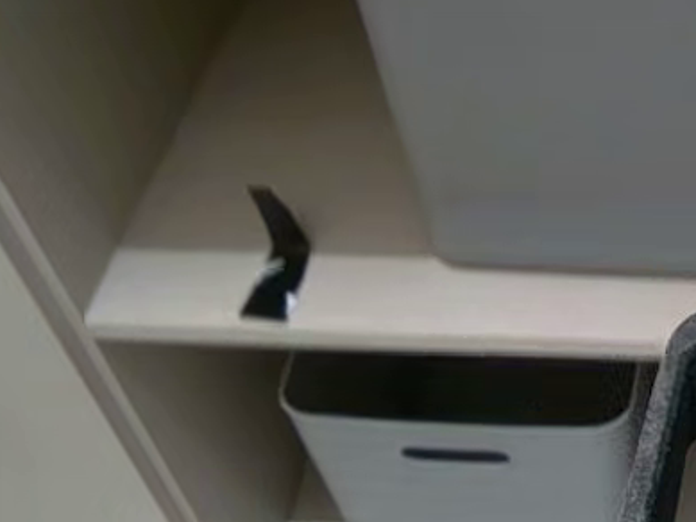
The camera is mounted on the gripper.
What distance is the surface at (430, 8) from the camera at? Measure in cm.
64.0

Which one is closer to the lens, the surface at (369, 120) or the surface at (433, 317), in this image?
surface at (433, 317)

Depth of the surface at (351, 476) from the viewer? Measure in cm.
94.2

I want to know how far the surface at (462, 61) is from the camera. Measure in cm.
66.1

